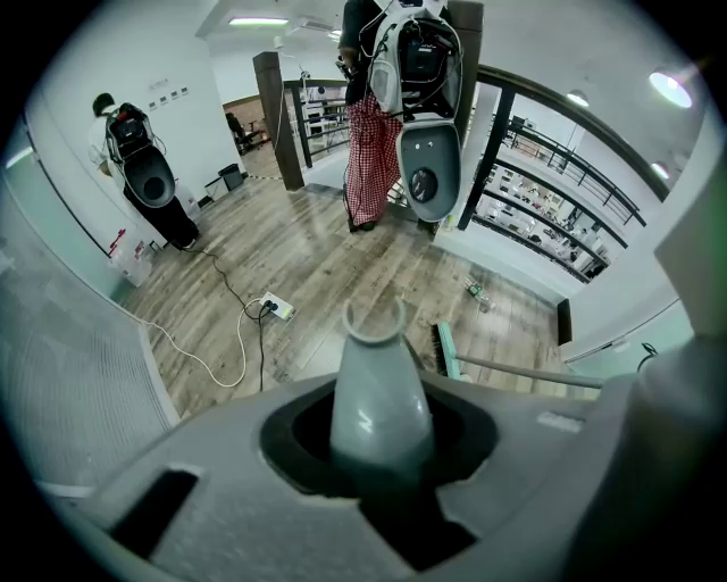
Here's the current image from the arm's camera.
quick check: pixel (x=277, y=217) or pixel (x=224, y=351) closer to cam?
pixel (x=224, y=351)
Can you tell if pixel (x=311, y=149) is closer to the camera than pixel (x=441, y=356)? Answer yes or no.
no
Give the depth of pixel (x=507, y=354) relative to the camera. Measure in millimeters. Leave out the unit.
673
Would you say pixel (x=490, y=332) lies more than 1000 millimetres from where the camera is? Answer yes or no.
no
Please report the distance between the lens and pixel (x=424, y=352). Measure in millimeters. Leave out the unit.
706
